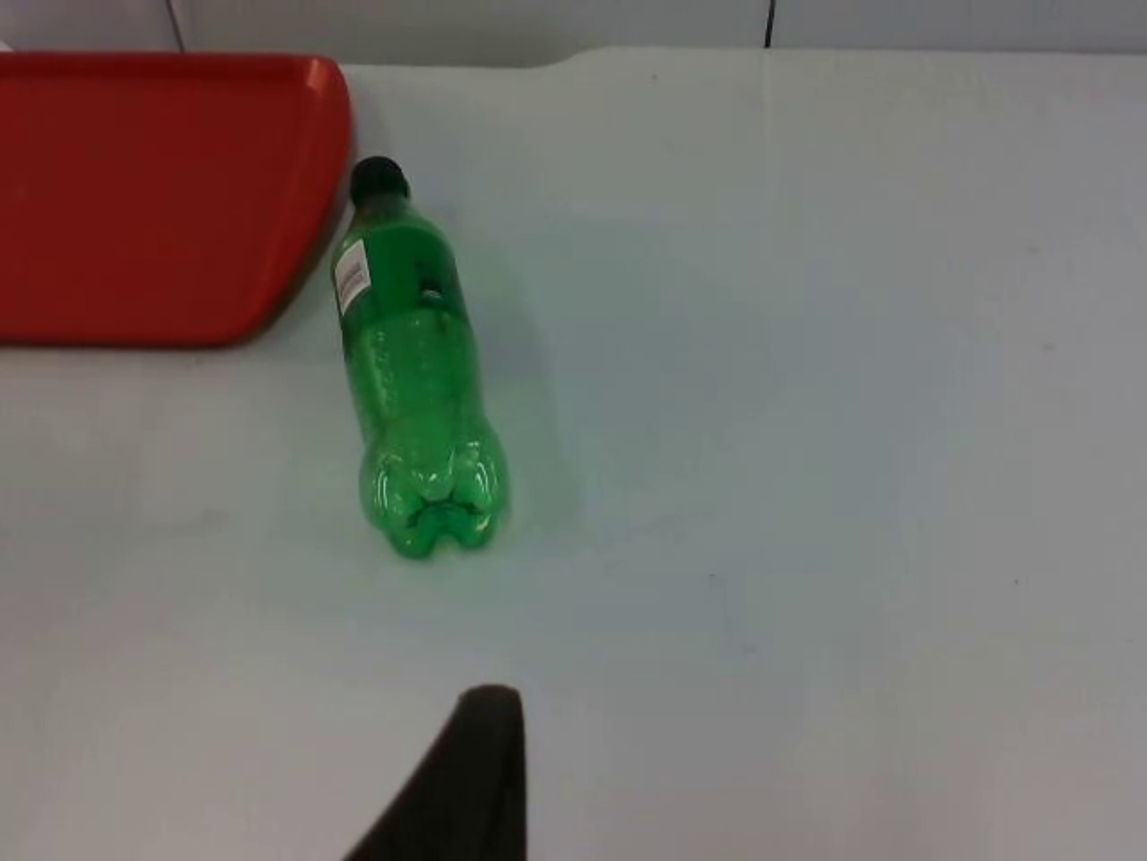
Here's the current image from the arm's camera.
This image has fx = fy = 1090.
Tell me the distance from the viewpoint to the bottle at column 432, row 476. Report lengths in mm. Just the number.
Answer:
447
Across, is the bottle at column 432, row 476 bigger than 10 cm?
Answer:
no
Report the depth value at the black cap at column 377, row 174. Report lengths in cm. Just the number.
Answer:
58
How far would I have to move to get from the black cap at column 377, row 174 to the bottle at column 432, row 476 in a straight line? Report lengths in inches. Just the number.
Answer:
8
